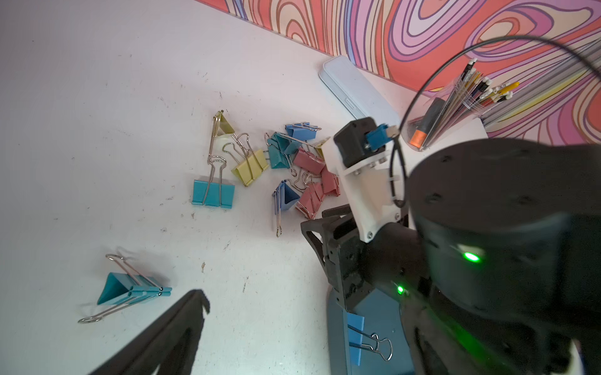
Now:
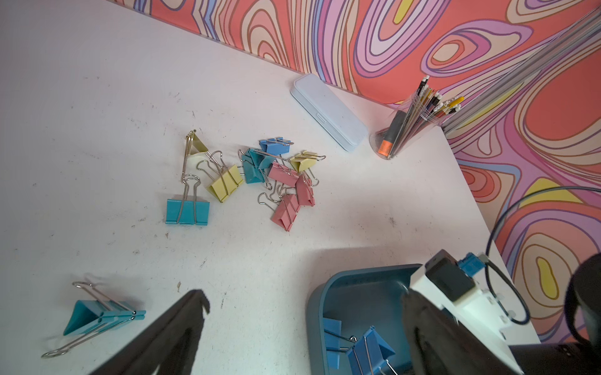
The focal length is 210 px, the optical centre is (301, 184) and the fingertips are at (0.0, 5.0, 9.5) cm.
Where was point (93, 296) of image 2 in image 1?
[124, 269]
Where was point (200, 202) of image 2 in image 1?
[225, 184]
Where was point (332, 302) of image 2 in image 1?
[354, 297]
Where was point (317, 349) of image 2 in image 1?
[339, 345]
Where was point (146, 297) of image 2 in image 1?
[172, 274]
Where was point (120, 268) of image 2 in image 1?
[149, 244]
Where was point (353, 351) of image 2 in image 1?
[376, 349]
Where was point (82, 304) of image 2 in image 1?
[114, 277]
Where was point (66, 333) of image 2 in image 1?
[100, 303]
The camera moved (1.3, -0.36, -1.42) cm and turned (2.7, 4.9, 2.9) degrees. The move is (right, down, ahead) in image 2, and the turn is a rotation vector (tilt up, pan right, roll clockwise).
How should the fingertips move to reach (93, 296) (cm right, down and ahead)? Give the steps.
In image 1: (124, 269)
Lens distortion: small
Without the rotation = (124, 269) rotated by (-2.7, -4.9, -2.9) degrees = (92, 299)
Parallax in y = 299 - 296 = 3 px, too small to triangulate
Depth by eye ~ 21.0 cm
Right of the camera ~ -20.9 cm
Down from the camera ~ 10.5 cm
Offset = (right, down, depth) - fingertips = (-20.9, 10.5, 21.0) - (0.0, 5.0, 9.5) = (-20.9, 5.5, 11.5) cm
Would the fingertips close on that exact spot? no
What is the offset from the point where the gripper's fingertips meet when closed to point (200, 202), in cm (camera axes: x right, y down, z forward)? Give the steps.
In image 1: (225, 184)
Lens distortion: small
Without the rotation = (225, 184) rotated by (-2.7, -4.9, -2.9) degrees = (204, 199)
Parallax in x = 204 - 200 = 4 px, too small to triangulate
Depth by eye ~ 28.6 cm
Right of the camera ~ -13.7 cm
Down from the camera ~ 2.3 cm
Offset = (right, down, depth) - fingertips = (-13.7, 2.3, 28.6) - (0.0, 5.0, 9.5) = (-13.7, -2.7, 19.1) cm
Would the fingertips close on that exact spot? no
